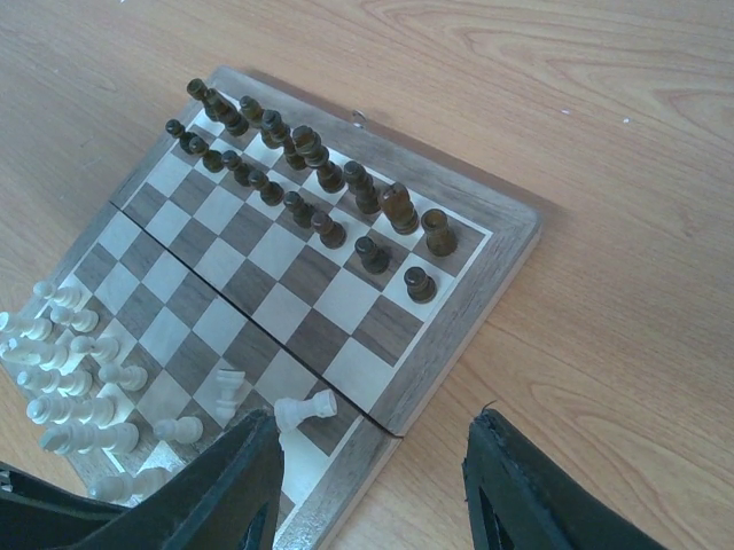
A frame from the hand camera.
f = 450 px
1. After going 200 mm forward, am I still short of the toppled pawn at <421, 285>?
no
2. How big is the sideways gap from the hand to the toppled pawn at <421, 285>, and which way? No need to be exact.
right by 24 mm
